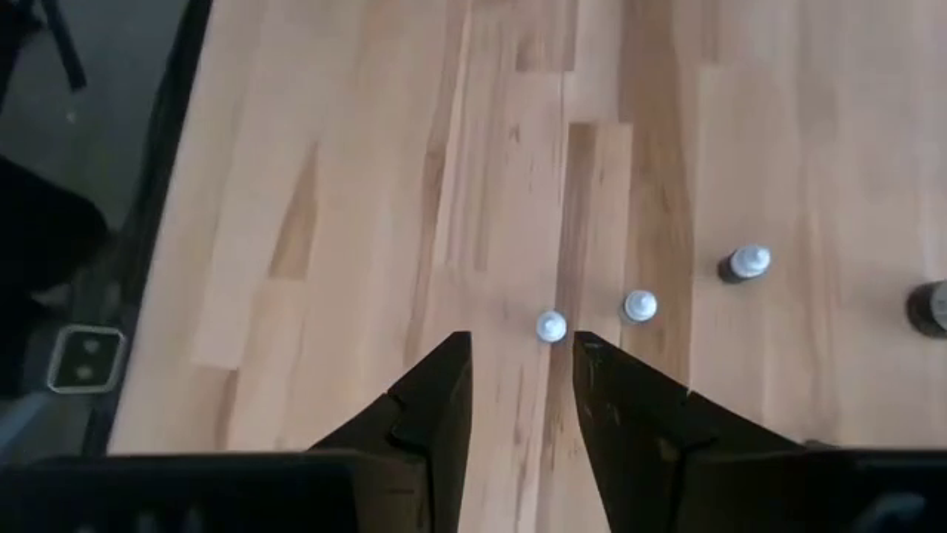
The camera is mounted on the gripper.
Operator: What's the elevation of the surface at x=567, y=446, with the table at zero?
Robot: Approx. 0.0 centimeters
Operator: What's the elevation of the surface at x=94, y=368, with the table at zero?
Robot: Approx. 2.9 centimeters
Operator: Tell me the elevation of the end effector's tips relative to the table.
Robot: Approx. 21.4 centimeters
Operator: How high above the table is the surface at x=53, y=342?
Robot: Approx. 5.3 centimeters
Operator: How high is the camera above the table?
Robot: Approx. 32.5 centimeters
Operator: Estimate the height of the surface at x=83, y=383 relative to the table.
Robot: Approx. 3.3 centimeters
